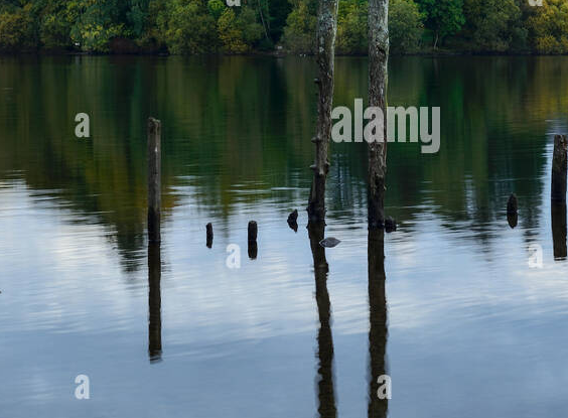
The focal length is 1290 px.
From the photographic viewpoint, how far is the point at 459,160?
4128cm

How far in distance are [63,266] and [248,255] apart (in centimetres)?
345

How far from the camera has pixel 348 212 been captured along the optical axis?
1195 inches

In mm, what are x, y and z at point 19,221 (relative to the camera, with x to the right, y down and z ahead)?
(-5945, 265, 29749)

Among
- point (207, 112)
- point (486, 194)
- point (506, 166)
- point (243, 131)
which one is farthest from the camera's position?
point (207, 112)

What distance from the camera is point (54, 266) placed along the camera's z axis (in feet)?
80.4

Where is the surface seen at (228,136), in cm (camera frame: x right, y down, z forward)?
(-211, -276, 4932)

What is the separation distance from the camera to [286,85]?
79741mm

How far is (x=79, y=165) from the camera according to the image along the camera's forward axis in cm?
4066

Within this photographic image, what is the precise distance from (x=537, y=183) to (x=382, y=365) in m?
19.4

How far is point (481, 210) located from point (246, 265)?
28.5 ft

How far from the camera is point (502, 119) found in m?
56.2

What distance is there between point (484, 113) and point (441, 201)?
27967 mm

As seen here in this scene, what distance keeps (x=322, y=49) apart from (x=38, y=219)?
7.87 meters

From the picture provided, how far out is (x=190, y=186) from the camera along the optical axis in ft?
117

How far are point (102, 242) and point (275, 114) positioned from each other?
106ft

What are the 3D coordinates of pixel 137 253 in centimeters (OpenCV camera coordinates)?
(-285, 86, 2559)

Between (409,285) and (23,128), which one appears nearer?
(409,285)

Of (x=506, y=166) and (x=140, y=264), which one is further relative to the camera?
(x=506, y=166)

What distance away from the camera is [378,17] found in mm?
25369

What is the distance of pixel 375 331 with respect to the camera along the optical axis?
755 inches

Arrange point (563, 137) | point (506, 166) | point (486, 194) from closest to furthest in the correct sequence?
point (563, 137), point (486, 194), point (506, 166)
